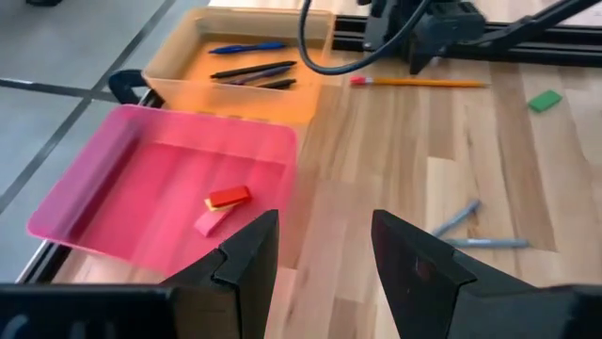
The remaining forward travel before the fingers are even with the pink bin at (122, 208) is 0.253 m.
Taken left-right from the claw, the pink bin is located 0.243 m to the left.
The distance from the camera to the red eraser at (232, 196) is 0.363 m.
